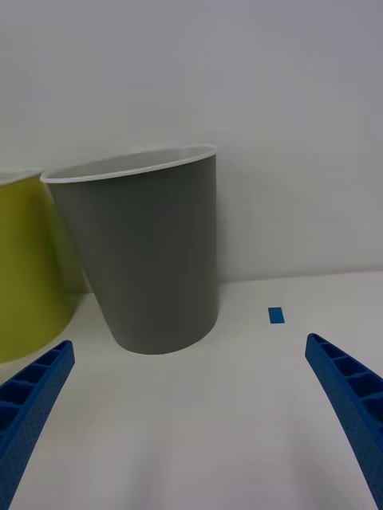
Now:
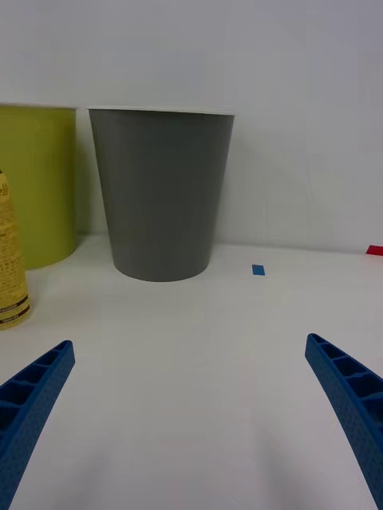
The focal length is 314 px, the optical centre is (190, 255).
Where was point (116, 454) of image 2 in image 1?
out of view
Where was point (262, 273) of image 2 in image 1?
[281, 320]
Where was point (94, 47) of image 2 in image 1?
[52, 98]
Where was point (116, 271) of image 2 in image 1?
[114, 343]
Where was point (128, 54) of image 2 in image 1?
[89, 99]
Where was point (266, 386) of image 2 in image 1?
out of view
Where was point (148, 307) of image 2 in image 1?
[152, 396]
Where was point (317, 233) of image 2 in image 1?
[337, 254]
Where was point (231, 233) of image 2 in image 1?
[240, 269]
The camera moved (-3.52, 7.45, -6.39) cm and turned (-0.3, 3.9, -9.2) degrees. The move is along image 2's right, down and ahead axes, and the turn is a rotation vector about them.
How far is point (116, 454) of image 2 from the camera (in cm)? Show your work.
Match in image 1: out of view, so can't triangulate
Depth by eye ≈ 22.3 cm
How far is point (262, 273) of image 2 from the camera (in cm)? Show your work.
Match in image 1: (281, 320)
Lens distortion: small
Corrected for the turn = (281, 320) rotated by (0.3, -3.9, 9.2) degrees = (247, 329)
Shift in y = 329 − 273 = 56 px
Pixels from centre = 329 − 255 = 74 px
Depth = (focal length × move down − pixels from centre × move ahead) / shift = (314 × 7.45 − 74 × (-6.39)) / 56 = (2339.3 − (-472.86)) / 56 = 2812.16 / 56 = 50.2 cm
